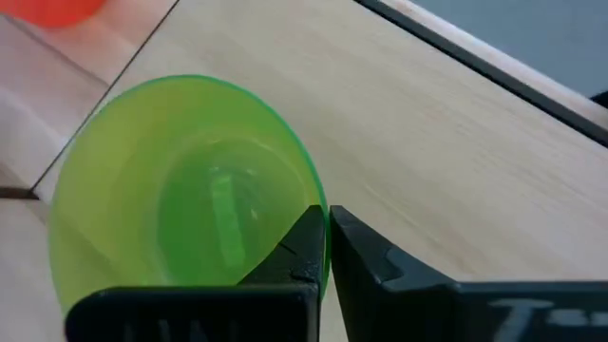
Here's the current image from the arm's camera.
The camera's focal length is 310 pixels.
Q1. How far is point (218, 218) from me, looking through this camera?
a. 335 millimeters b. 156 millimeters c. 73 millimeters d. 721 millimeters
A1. b

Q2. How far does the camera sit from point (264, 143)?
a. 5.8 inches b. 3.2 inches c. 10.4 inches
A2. a

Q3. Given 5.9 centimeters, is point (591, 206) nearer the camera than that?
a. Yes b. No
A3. b

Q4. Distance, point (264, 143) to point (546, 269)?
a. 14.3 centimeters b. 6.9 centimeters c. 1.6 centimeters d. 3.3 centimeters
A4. a

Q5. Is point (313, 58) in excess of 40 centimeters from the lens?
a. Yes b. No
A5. b

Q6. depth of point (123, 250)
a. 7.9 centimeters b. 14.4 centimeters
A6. b

